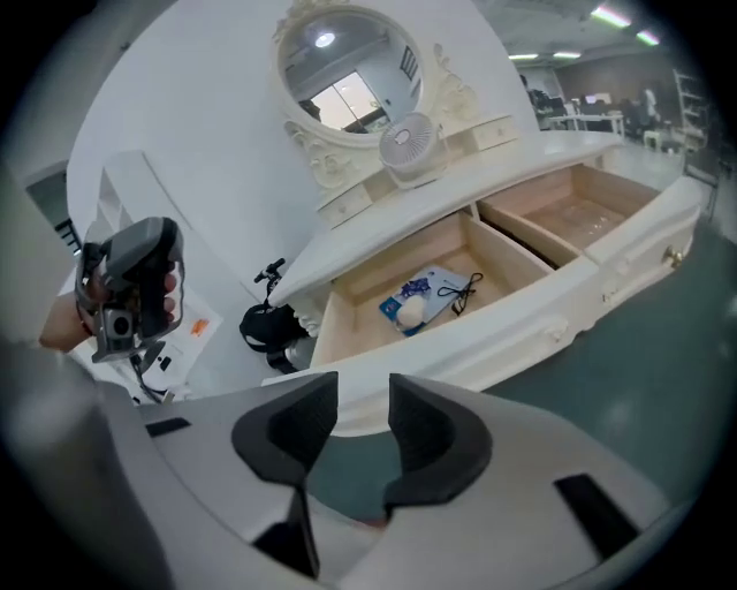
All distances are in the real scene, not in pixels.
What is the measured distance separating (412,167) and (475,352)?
0.39 metres

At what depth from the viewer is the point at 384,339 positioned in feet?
0.98

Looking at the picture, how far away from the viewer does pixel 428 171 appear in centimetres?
34.3

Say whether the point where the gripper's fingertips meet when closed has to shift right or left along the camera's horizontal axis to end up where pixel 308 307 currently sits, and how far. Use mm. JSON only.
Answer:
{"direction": "left", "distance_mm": 139}

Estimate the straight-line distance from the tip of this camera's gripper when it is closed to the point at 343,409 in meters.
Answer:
0.06

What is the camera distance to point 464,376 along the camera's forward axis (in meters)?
0.13

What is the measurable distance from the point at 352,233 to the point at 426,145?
248 millimetres

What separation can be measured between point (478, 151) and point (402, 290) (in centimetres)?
51.7

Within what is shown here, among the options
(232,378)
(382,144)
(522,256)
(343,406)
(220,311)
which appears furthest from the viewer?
(220,311)

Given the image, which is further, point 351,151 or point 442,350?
point 351,151

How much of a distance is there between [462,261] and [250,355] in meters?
0.98

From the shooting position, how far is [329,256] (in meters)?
0.34

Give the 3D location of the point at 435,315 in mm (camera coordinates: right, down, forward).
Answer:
(113, 38, 270)

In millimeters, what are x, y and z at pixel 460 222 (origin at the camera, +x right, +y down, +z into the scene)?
(193, -142, 320)

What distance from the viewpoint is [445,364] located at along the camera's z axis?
11.6cm

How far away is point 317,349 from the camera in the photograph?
0.24 meters

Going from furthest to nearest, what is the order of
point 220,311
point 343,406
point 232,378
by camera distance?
point 220,311 > point 232,378 > point 343,406

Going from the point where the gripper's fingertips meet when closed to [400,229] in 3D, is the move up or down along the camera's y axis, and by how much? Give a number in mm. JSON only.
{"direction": "up", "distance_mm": 155}

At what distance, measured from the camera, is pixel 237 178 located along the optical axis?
22.27 inches

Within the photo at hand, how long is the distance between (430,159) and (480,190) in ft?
0.53

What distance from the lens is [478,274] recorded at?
27.7 cm

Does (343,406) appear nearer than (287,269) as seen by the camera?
Yes

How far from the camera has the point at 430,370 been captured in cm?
12.1

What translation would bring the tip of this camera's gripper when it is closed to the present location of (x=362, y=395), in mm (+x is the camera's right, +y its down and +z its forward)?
(3, 30, 20)

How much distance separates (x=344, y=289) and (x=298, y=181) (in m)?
0.52

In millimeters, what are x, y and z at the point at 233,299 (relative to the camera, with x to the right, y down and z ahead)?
(-718, 39, 801)

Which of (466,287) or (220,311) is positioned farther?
(220,311)
